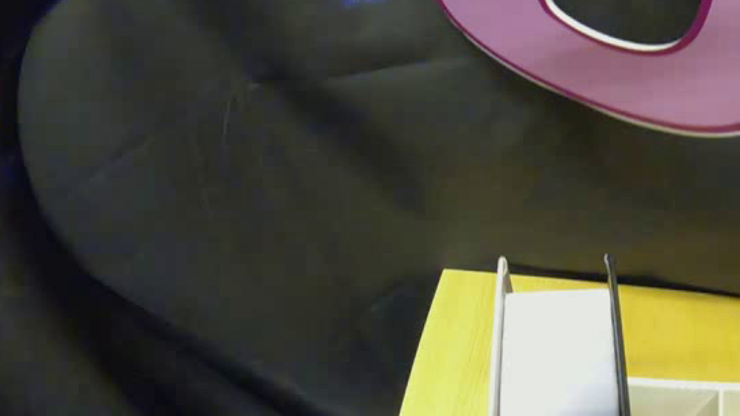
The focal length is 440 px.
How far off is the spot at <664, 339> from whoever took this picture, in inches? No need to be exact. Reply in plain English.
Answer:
It's roughly 16 inches from the lens.
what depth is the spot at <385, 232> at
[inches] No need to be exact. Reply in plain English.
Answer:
19 inches, roughly.
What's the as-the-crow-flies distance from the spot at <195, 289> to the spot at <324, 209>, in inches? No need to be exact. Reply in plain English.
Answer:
Around 6 inches, point to point.
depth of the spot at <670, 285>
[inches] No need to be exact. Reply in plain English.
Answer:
The depth is 17 inches.
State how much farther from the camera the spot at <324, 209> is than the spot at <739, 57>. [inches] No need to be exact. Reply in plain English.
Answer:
Close to 11 inches.
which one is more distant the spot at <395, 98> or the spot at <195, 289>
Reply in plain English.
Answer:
The spot at <195, 289> is the farther one.
